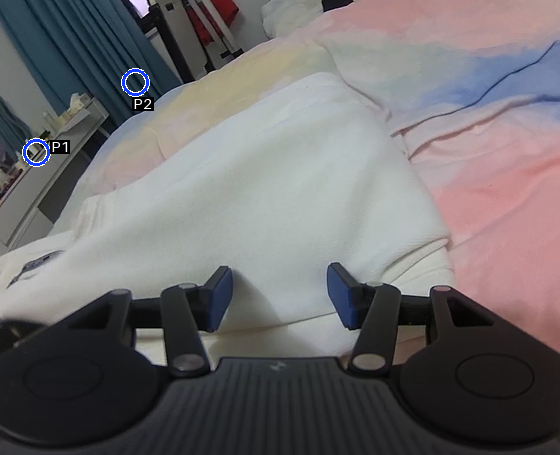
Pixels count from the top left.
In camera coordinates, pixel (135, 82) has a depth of 5.5 feet.
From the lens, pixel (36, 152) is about 4.7 feet away.
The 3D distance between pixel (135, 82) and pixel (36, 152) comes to 2.6 feet.
